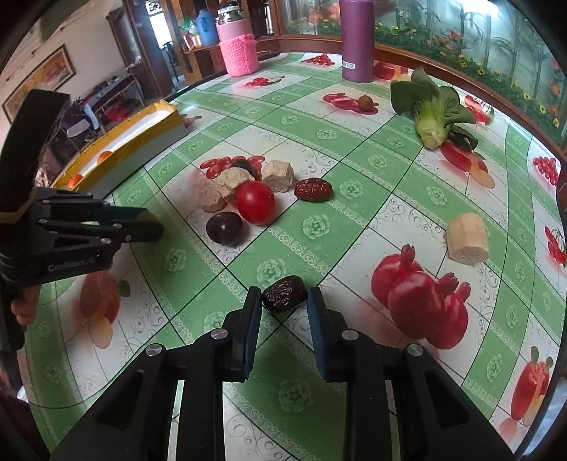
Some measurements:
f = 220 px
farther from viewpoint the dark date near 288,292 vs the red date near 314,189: the red date
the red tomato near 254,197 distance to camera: 15 centimetres
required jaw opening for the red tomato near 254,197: 3 centimetres
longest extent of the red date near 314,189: 3 centimetres
